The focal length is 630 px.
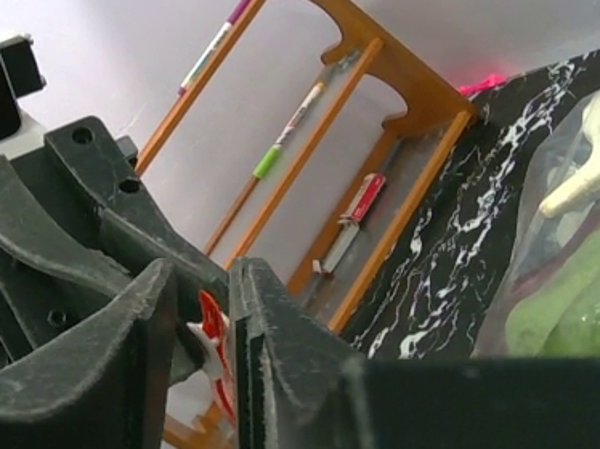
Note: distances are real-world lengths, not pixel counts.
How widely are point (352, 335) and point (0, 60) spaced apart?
52.2 cm

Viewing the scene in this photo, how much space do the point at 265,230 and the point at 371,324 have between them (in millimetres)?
235

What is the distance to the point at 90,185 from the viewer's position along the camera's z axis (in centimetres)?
21.0

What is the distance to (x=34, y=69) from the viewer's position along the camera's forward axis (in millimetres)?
248

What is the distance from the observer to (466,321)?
0.555m

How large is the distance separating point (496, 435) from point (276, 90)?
0.834m

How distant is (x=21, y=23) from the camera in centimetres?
72.3

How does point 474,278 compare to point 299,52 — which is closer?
point 474,278

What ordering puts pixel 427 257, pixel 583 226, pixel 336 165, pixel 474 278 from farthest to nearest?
pixel 336 165 → pixel 427 257 → pixel 474 278 → pixel 583 226

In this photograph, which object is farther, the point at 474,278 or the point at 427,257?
the point at 427,257

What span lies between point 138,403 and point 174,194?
72.6cm

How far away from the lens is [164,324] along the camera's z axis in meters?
0.123

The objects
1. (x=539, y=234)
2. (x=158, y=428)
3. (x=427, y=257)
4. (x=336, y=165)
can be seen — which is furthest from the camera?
(x=336, y=165)

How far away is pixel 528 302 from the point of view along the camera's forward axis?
36.5 cm

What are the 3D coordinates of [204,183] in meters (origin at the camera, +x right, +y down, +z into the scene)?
(-0.124, -0.053, 0.811)

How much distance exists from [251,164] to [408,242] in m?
0.239

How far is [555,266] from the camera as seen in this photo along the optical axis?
0.381 meters

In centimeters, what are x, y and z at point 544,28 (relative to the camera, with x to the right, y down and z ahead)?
(25.9, -21.0, 68.8)

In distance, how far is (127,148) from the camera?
9.39 inches

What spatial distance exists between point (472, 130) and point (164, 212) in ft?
1.268

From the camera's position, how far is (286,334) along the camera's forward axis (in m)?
0.095

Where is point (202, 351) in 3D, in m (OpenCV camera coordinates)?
(-0.023, 0.030, 0.150)

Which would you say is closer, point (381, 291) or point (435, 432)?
point (435, 432)
